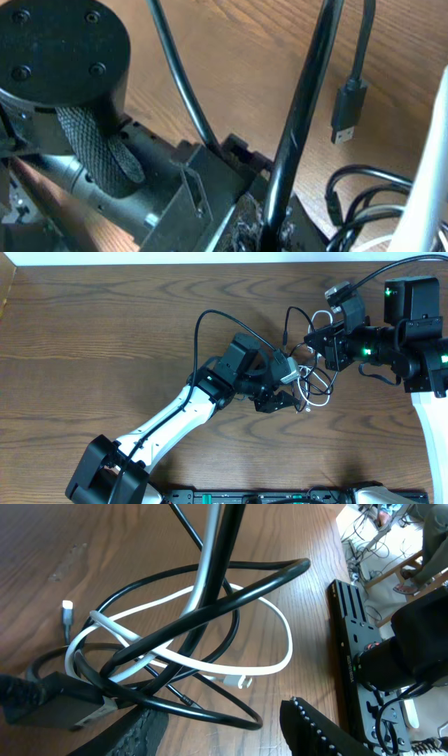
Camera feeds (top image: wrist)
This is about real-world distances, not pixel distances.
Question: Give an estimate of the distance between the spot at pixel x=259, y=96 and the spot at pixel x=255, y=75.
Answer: Roughly 3.0 cm.

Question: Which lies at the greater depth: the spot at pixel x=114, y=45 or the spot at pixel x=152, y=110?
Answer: The spot at pixel x=152, y=110 lies farther out.

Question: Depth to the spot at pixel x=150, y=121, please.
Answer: Approximately 55.9 cm.

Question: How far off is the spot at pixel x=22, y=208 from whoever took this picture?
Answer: Depth: 58.9 cm.

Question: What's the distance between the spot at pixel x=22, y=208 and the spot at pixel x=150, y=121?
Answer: About 22.9 cm apart.

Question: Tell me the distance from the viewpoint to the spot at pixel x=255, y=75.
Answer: I'd estimate 49.4 cm.

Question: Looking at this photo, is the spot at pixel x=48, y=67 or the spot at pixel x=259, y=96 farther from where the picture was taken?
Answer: The spot at pixel x=259, y=96, I'd say.

